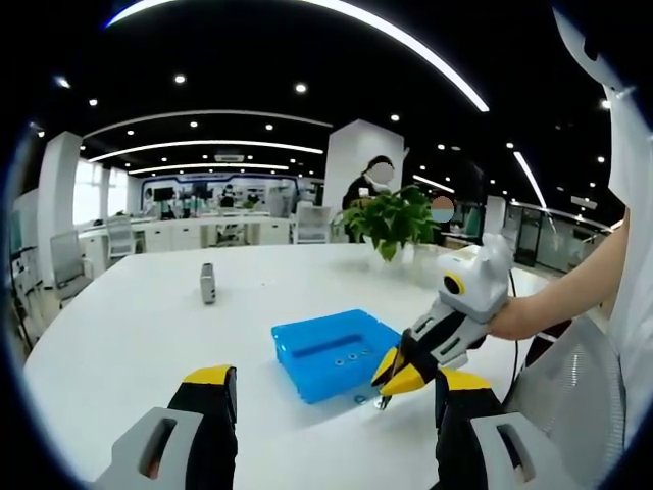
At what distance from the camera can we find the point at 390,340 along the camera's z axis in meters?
0.32

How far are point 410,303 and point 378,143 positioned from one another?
126.86 inches

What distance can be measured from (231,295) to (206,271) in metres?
0.09

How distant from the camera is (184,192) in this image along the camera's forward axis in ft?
12.81

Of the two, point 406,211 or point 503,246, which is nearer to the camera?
point 503,246

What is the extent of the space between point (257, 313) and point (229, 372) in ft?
1.17

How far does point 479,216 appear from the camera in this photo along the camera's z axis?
4.960ft

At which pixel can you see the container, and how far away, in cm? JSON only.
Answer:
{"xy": [332, 352], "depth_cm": 32.7}

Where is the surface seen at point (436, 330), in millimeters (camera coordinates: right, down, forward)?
(109, 73, 218)

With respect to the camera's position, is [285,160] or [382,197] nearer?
[382,197]

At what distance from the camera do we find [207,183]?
4091 millimetres

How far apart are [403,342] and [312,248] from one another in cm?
92.5

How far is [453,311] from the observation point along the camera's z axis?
218 mm

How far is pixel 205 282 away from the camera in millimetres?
409

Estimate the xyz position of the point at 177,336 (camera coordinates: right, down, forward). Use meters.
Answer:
(-0.294, 0.128, 0.293)

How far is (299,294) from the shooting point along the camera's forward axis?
55.0 centimetres

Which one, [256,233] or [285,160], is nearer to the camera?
[256,233]

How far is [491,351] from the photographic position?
1.080 ft
